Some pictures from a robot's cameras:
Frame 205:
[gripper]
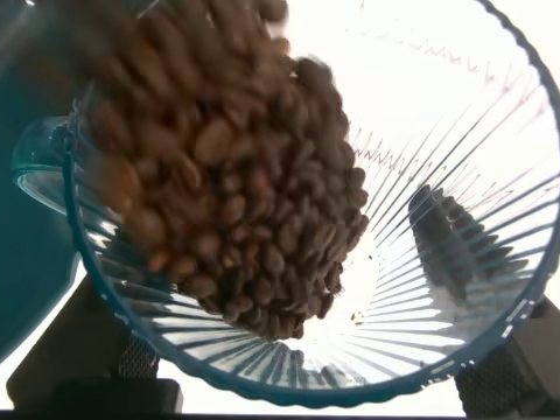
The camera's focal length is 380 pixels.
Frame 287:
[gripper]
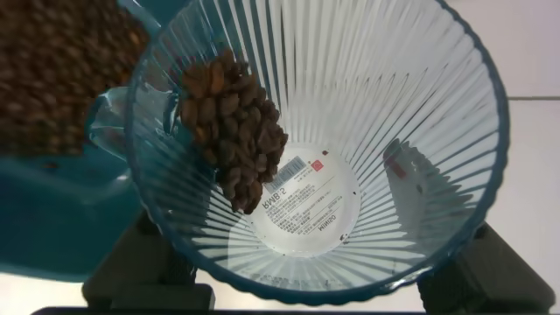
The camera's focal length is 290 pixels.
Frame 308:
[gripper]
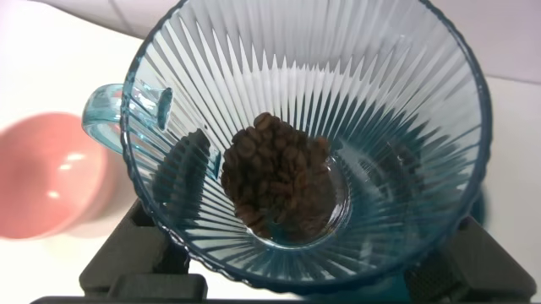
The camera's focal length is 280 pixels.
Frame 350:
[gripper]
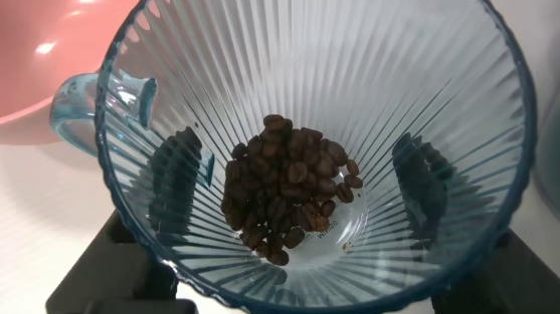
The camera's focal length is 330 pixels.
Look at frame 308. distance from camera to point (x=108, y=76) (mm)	434
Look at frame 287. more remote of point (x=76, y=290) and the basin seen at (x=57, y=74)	point (x=76, y=290)
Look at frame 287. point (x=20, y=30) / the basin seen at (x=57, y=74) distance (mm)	29
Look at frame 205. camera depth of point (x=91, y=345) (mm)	71
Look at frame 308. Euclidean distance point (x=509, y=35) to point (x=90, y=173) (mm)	570
